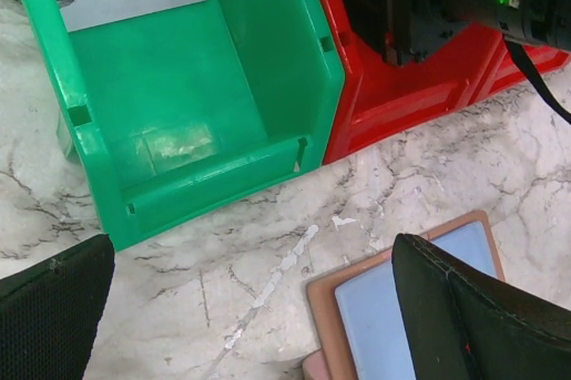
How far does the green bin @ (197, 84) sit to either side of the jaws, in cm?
left by 3.6
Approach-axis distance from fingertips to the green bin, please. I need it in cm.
13.5
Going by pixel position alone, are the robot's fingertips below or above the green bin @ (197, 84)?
below
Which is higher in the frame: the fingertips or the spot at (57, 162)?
the spot at (57, 162)
